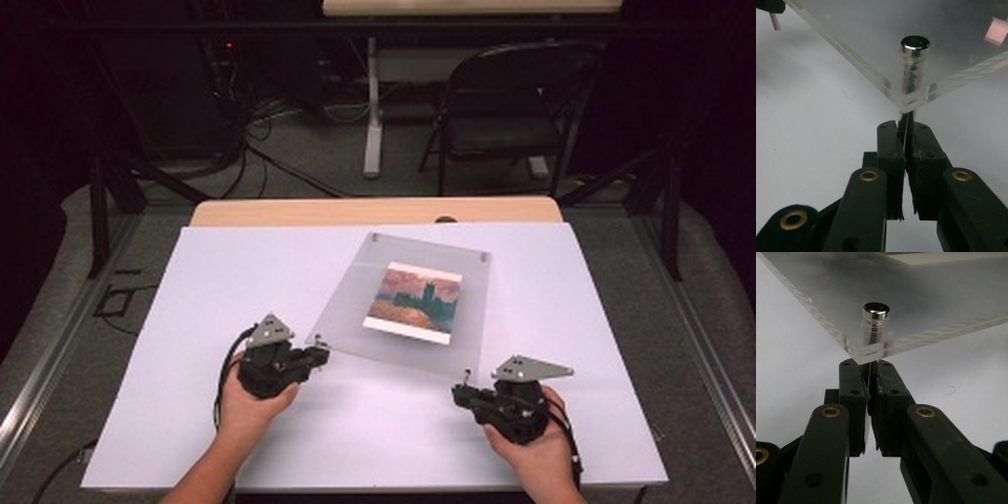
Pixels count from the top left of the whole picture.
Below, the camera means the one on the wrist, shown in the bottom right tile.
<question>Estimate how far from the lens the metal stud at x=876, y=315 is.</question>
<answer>Its depth is about 8.7 centimetres.</answer>
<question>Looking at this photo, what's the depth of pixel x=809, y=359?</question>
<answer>Maybe 17.6 centimetres.</answer>
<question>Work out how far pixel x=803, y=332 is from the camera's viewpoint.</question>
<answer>It's roughly 19.1 centimetres from the lens.</answer>
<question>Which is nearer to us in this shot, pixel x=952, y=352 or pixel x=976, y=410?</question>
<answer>That's pixel x=976, y=410.</answer>
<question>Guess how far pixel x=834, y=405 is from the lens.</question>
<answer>The depth is 7.4 centimetres.</answer>
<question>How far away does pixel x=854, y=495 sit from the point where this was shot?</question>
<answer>Looks like 13.1 centimetres.</answer>
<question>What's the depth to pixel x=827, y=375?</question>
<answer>Pixel x=827, y=375 sits about 17.3 centimetres away.</answer>
